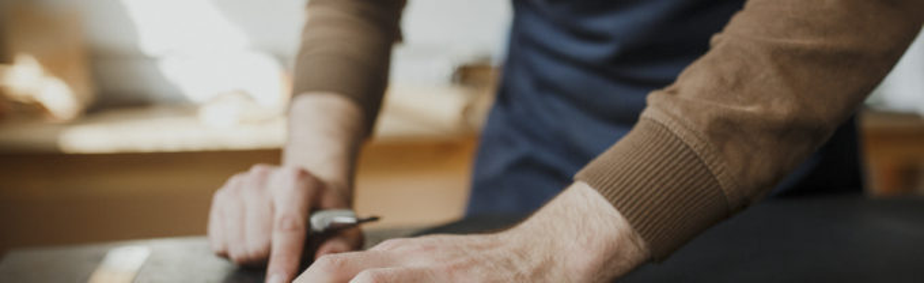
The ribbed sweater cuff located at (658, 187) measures 8 centimetres across.
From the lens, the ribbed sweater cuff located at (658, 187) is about 57 centimetres away.
